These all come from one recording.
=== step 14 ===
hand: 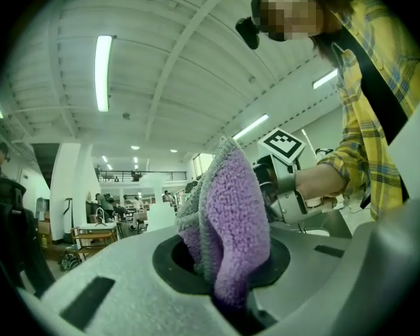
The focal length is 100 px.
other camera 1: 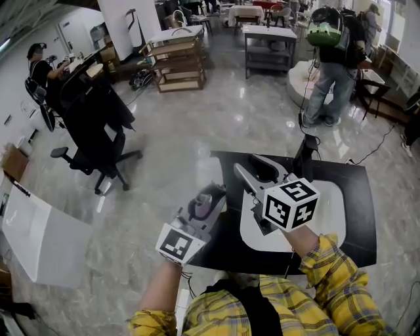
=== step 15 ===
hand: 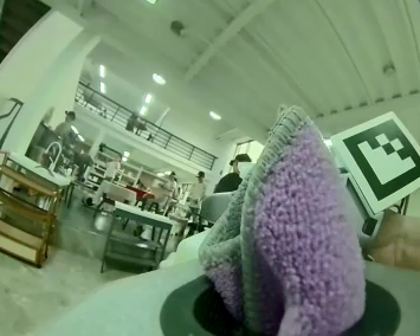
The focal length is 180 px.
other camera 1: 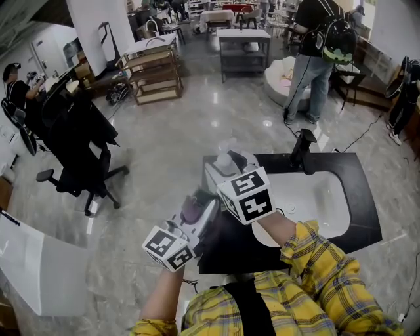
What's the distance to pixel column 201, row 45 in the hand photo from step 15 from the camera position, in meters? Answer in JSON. {"result_m": 2.23}
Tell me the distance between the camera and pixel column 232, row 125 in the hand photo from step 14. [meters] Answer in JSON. {"result_m": 2.89}
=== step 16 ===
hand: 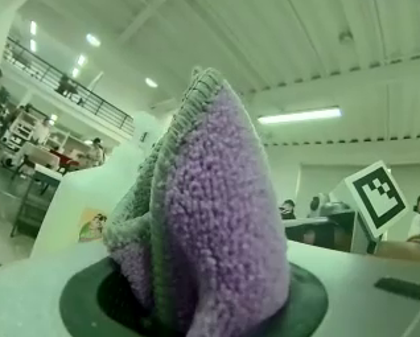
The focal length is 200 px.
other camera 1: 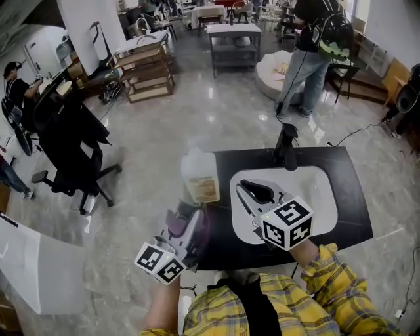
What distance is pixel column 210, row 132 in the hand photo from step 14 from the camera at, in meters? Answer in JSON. {"result_m": 3.15}
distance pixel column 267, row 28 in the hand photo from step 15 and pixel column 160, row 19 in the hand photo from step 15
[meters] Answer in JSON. {"result_m": 1.45}
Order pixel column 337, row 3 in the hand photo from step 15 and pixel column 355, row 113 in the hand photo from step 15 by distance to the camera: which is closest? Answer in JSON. {"result": "pixel column 337, row 3 in the hand photo from step 15"}
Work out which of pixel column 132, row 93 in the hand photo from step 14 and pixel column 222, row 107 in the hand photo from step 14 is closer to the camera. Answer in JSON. {"result": "pixel column 132, row 93 in the hand photo from step 14"}
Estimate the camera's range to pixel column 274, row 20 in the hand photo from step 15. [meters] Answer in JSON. {"result_m": 1.47}
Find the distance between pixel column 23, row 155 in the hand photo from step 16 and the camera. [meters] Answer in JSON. {"result_m": 2.45}
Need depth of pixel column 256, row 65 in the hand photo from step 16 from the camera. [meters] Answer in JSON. {"result_m": 2.45}
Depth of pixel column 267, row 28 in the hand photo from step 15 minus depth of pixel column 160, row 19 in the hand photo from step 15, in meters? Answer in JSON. {"result_m": -0.44}
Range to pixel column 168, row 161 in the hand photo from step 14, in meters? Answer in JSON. {"result_m": 5.34}
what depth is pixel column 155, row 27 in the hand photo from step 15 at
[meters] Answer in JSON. {"result_m": 2.21}
